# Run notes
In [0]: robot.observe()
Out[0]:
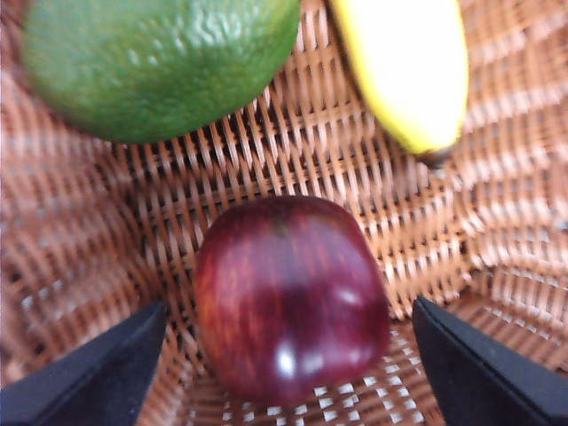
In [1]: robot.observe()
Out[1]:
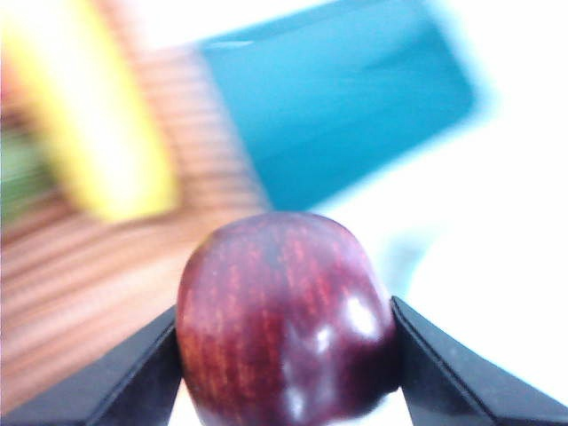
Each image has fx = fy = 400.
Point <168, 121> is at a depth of 25 centimetres.
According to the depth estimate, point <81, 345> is 25 centimetres from the camera.
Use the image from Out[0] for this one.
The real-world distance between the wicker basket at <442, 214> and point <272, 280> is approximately 10 centimetres.
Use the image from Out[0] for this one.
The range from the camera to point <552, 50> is 13 centimetres.
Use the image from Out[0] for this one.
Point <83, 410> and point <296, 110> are 12 centimetres apart.
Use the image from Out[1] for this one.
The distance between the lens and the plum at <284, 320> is 9 centimetres.
